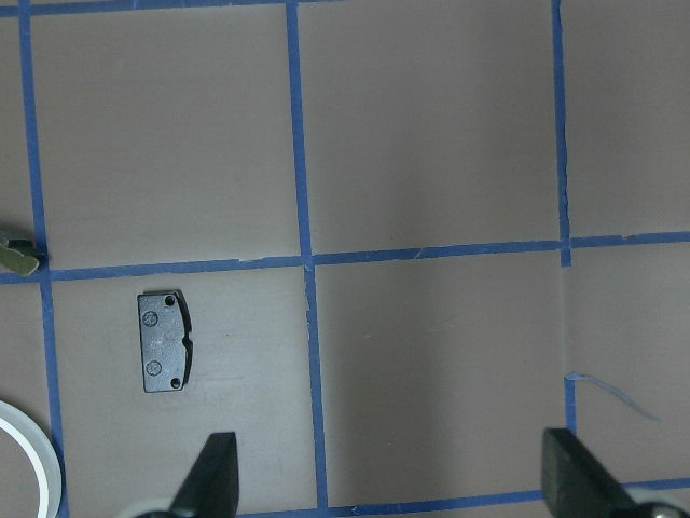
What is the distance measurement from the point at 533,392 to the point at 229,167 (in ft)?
1.162

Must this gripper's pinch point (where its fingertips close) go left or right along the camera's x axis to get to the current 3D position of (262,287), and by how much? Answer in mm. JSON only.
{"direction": "left", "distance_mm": 91}

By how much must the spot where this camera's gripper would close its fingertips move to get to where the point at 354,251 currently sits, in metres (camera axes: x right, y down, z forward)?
(-0.007, -0.066, 0.305)

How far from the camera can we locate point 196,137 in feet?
1.499

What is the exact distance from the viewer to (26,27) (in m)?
0.448

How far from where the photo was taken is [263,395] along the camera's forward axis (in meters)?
0.466

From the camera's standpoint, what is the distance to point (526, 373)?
474mm

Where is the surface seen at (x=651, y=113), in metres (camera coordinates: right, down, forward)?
(0.286, -0.139, 0.469)

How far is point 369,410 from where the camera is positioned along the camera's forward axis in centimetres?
47.0

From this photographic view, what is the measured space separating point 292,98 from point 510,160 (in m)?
0.210

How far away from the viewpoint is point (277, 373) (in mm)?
466

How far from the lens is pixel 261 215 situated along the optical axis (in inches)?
18.15

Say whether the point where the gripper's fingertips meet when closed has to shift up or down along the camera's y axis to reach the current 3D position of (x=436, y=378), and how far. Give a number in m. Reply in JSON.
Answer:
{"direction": "down", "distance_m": 0.053}

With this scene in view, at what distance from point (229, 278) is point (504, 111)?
0.298 metres

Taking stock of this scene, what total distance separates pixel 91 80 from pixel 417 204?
31.8 centimetres

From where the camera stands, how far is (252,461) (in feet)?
1.536

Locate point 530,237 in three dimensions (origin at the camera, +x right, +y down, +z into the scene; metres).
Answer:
(0.172, -0.022, 0.470)

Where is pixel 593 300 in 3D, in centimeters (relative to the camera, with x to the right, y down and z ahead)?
(23.3, 3.7, 47.4)

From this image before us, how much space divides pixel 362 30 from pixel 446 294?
255mm

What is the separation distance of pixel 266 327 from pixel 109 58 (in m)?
0.283

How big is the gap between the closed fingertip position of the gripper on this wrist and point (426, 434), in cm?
33.6

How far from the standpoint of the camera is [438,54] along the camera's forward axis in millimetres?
461
